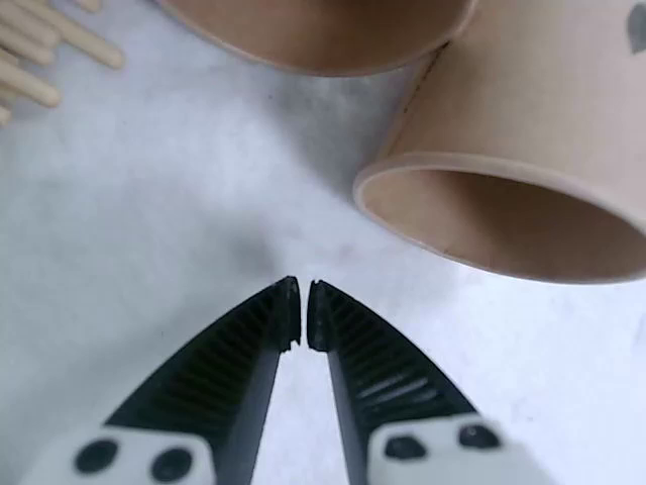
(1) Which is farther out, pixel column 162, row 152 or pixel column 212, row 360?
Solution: pixel column 162, row 152
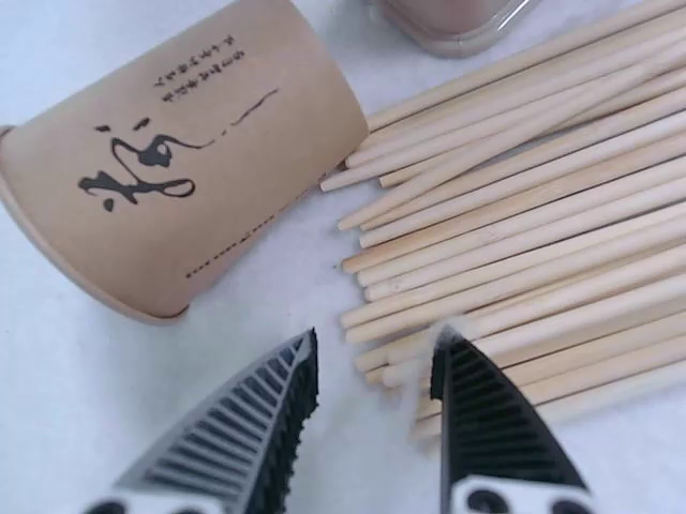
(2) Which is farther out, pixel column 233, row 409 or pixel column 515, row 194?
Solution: pixel column 515, row 194
